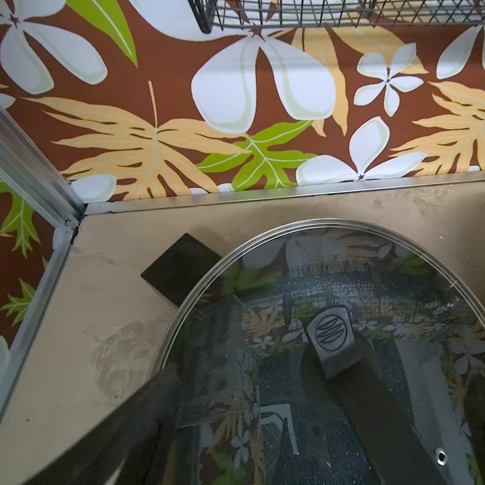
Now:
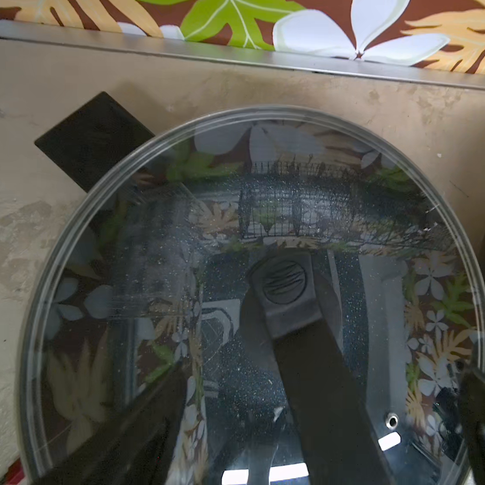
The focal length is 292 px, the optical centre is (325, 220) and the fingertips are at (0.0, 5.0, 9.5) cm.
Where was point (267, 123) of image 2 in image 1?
[298, 235]
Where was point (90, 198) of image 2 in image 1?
[182, 309]
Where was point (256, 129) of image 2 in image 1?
[290, 242]
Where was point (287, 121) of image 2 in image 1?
[313, 230]
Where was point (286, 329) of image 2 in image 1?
[338, 370]
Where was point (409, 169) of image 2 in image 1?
[419, 251]
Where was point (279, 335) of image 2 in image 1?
[333, 375]
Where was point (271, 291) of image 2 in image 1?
[322, 340]
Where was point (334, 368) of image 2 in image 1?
[378, 392]
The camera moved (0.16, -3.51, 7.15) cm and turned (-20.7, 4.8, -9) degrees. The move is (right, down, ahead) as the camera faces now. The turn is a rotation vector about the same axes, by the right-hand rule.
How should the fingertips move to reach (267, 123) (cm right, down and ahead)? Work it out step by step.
Same point in image 1: (298, 235)
Lens distortion: small, but non-square pixels can throw off triangulation
Estimated depth: about 23.7 cm
Right of the camera: about -4.8 cm
Down from the camera: about -7.4 cm
From the fingertips = (right, down, depth) - fingertips = (-4.8, -7.4, 23.7) - (0.0, 5.0, 9.5) = (-4.8, -12.4, 14.2) cm
Is that point where the fingertips would close? no
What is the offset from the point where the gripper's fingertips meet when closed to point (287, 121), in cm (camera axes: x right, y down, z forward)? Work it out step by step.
Same point in image 1: (313, 230)
Lens distortion: small
Without the rotation = (313, 230) rotated by (20.7, -4.8, 9) degrees = (294, 117)
Shift in x = 294 - 287 = 7 px, too small to triangulate
Estimated depth: about 23.9 cm
Right of the camera: about -3.1 cm
Down from the camera: about -7.5 cm
From the fingertips = (right, down, depth) - fingertips = (-3.1, -7.5, 23.9) - (0.0, 5.0, 9.5) = (-3.1, -12.5, 14.4) cm
Is that point where the fingertips would close? no
